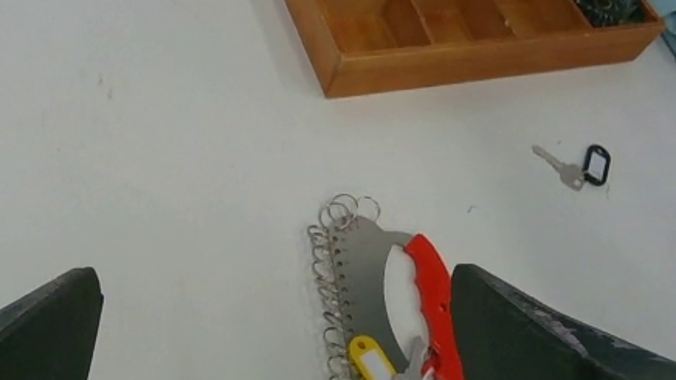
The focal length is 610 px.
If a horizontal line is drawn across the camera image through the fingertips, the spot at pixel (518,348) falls below it.
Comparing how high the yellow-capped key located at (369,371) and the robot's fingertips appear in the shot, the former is lower.
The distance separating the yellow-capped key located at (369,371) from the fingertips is 26 centimeters.
